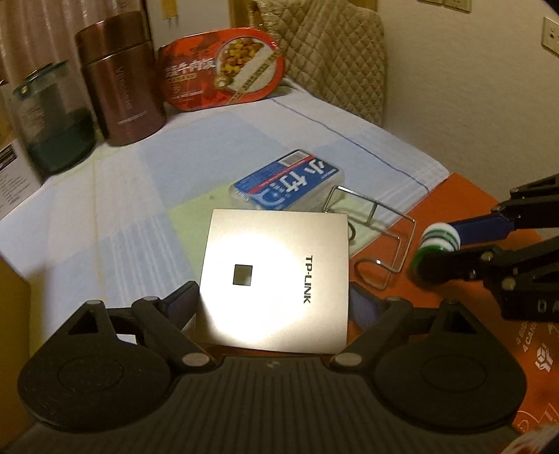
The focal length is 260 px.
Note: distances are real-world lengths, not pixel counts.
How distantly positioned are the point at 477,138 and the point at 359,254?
0.70 m

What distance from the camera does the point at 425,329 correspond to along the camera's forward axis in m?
0.08

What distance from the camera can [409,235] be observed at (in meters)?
0.20

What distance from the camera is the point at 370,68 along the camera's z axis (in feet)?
1.96

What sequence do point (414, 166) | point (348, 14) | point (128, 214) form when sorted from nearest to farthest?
1. point (128, 214)
2. point (414, 166)
3. point (348, 14)

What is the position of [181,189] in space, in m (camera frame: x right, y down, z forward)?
(-0.091, -0.032, 0.248)

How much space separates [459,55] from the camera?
1.521 ft

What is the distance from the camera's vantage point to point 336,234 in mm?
150

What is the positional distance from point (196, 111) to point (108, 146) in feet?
0.51

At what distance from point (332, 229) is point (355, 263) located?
0.04 meters

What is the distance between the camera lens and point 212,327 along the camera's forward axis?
133 millimetres

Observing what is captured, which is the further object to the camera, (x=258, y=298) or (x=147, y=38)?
(x=147, y=38)

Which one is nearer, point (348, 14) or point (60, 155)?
point (60, 155)

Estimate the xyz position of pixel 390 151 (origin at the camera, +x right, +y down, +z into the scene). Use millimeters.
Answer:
(141, -83, 281)

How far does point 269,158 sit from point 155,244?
149 millimetres

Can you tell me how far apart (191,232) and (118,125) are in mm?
237

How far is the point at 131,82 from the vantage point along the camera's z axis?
286mm

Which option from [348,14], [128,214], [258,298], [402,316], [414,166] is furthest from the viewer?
[348,14]

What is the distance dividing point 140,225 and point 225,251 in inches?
4.47

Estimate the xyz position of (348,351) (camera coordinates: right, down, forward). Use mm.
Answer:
(21, 36, 64)

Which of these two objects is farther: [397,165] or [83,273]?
[397,165]

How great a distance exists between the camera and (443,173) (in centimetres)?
25.2

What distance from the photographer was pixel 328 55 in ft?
1.67
